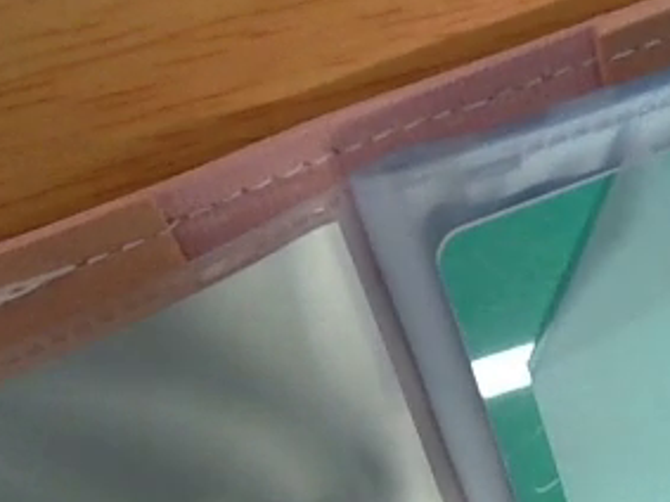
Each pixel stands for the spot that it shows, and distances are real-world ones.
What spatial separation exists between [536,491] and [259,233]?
0.137 ft

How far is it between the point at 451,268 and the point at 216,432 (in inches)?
1.16

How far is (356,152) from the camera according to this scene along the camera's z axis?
9.0 cm

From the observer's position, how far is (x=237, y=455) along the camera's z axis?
0.097 m

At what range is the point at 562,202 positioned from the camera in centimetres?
8.8

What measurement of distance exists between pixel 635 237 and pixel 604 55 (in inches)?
0.71

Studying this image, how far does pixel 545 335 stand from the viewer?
9.3cm

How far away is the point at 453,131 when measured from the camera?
0.090 metres

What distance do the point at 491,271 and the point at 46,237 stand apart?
0.042m

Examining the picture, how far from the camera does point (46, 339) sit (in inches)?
3.68

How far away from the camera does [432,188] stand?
0.087 m

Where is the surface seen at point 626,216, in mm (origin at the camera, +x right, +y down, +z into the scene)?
(29, -3, 89)

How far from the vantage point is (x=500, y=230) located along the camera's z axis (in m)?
0.089

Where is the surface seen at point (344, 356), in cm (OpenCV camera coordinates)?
(0.1, 1.1, 9.5)

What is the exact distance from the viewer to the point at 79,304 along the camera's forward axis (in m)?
0.093

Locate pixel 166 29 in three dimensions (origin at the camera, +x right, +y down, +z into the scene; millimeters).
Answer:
(-14, -19, 86)

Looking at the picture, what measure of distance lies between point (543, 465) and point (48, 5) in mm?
66
